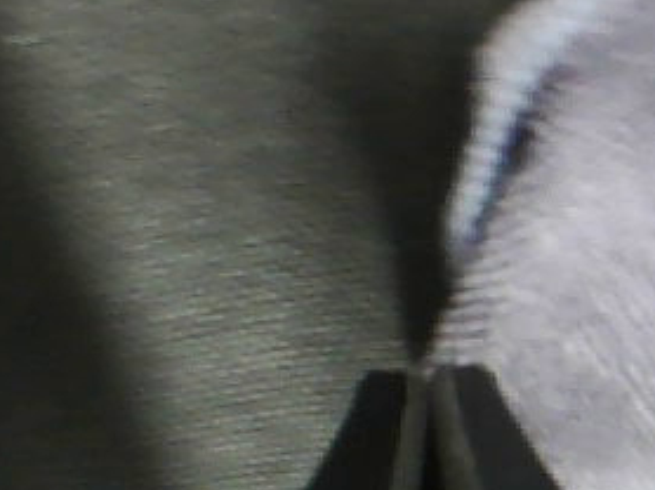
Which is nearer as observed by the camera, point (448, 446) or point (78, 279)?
point (448, 446)

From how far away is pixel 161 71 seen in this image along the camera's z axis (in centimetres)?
13.9

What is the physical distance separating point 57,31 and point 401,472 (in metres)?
0.073

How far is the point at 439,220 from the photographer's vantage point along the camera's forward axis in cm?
13.7

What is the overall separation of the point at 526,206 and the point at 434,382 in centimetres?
2.7

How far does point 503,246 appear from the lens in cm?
13.2

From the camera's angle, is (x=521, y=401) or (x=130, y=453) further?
(x=130, y=453)

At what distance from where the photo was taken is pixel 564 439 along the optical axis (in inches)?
5.45

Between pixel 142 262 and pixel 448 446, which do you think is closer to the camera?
pixel 448 446

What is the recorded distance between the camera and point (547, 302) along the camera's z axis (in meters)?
0.133

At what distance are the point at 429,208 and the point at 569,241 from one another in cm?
1.7

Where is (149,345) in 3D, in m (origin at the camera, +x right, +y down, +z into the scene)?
(-0.023, 0.013, 0.156)

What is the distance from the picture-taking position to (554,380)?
0.446 ft

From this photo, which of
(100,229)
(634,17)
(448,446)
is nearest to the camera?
(448,446)

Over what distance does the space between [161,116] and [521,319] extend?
49 mm

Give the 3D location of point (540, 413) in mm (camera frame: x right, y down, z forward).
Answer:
(25, 20, 138)

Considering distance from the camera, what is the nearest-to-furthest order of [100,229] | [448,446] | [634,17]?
[448,446], [634,17], [100,229]

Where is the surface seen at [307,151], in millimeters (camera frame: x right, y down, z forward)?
(-2, -11, 138)

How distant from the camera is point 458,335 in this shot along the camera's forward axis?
0.137m

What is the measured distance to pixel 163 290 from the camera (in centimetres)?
15.2

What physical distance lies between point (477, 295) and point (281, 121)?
3.1cm

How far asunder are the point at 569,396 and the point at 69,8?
75mm

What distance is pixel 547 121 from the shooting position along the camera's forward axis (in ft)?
0.415
